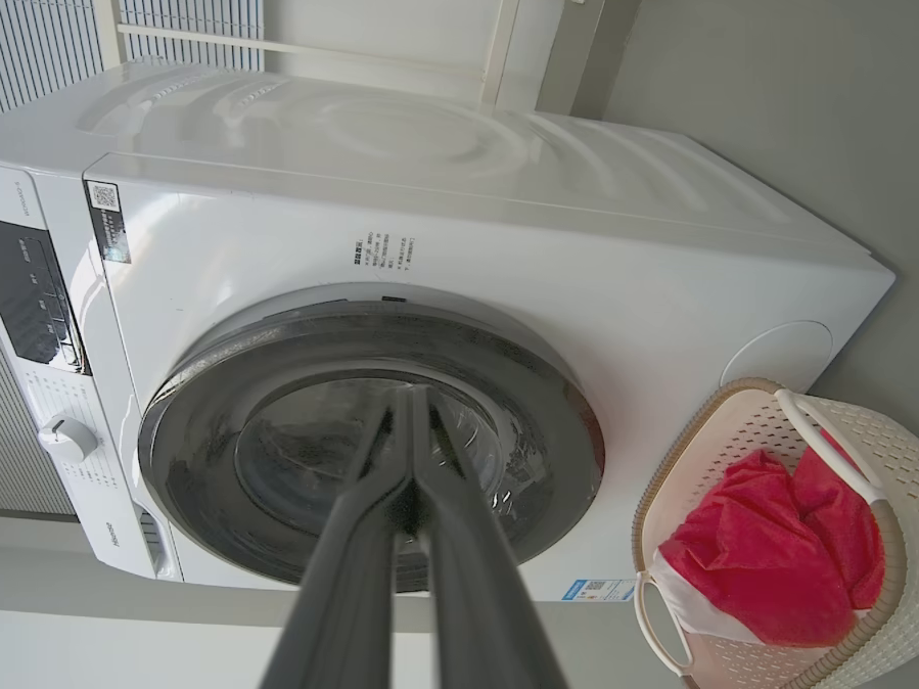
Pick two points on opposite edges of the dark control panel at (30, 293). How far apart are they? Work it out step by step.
Physical size ≈ 14.9 cm
Edge pixels: (4, 222), (59, 368)
Size in pixels = √((59 - 4)² + (368 - 222)²) = 156 px
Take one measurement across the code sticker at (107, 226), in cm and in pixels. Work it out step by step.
Physical size ≈ 6.6 cm
Edge pixels: (100, 182), (114, 262)
Size in pixels = √((114 - 100)² + (262 - 182)²) = 81 px
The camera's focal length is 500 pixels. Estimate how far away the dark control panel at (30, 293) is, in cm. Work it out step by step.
Distance from the camera = focal length · physical size / size in pixels = 500 · 14.9 / 156 = 47.8 cm
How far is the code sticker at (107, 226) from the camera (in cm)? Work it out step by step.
Distance from the camera = focal length · physical size / size in pixels = 500 · 6.6 / 81 = 40.7 cm
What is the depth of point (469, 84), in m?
1.306
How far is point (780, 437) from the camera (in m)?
0.509
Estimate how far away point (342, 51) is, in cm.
125.6
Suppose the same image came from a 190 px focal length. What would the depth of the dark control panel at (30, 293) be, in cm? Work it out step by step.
Distance from the camera = focal length · physical size / size in pixels = 190 · 14.9 / 156 = 18.1 cm
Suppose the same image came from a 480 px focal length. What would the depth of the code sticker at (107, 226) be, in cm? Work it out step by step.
Distance from the camera = focal length · physical size / size in pixels = 480 · 6.6 / 81 = 39.1 cm
